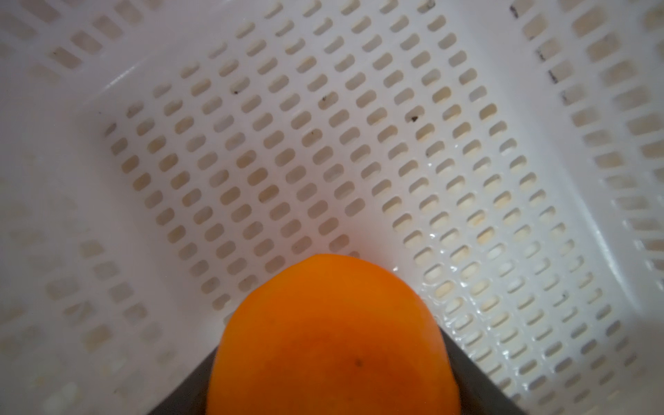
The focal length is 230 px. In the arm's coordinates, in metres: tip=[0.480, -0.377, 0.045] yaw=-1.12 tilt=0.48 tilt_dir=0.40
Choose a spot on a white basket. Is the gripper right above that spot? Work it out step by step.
White basket: pixel (439, 139)
Where the gripper would land: (334, 312)
Offset right in the image ≈ 0.051 m
Offset up in the image ≈ 0.081 m
Image right, in the arm's axes = (cos(yaw), sin(yaw)) = (cos(-1.12), sin(-1.12)) = (0.436, -0.900)
Image up, in the arm's axes = (-sin(yaw), cos(yaw)) = (0.900, 0.436)
Move = offset right * image right + offset up * image up = 0.051 * (0.436, -0.900) + 0.081 * (0.900, 0.436) = (0.095, -0.011) m
Target = tip + move = (0.480, -0.377) + (0.095, -0.011) = (0.575, -0.388) m
Distance to move = sqrt(0.095^2 + (-0.011)^2) = 0.096 m
Lined up (within 0.02 m)? 0.096 >= 0.02, so no
